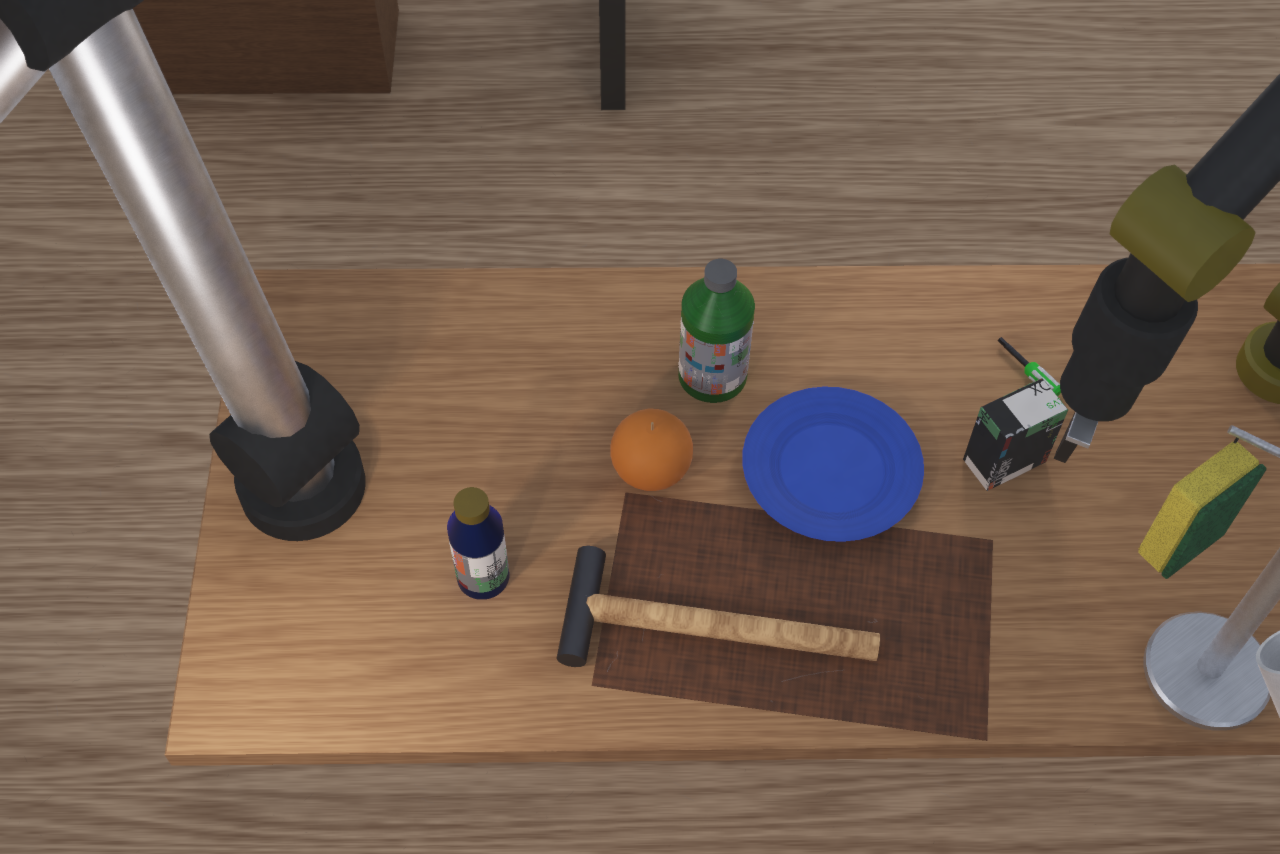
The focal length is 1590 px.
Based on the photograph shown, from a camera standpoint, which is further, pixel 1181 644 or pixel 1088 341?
pixel 1181 644

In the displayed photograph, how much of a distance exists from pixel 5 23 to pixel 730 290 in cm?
67.0

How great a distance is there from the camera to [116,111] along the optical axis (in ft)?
3.647

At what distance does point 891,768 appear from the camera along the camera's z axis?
2.262 meters

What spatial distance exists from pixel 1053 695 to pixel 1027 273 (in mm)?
478

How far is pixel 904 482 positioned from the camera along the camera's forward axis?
1.515 m

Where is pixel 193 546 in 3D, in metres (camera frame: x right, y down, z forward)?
(-0.689, 0.185, 2.448)

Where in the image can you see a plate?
(833, 464)

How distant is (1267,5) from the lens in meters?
3.118

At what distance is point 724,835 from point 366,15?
1.550 m

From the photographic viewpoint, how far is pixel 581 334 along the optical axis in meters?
1.622

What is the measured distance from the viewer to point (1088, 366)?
1165 mm

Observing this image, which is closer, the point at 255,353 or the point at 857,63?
the point at 255,353

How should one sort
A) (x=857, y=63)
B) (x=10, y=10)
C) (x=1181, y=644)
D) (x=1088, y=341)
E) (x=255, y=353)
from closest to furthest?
(x=10, y=10)
(x=1088, y=341)
(x=255, y=353)
(x=1181, y=644)
(x=857, y=63)

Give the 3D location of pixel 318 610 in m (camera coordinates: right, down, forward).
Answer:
(-0.294, 0.168, 1.451)

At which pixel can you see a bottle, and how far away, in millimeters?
(478, 545), 1375 millimeters

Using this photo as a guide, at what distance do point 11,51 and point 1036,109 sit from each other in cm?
225.3

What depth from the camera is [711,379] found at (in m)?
1.543

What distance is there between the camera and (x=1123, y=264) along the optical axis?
3.742ft
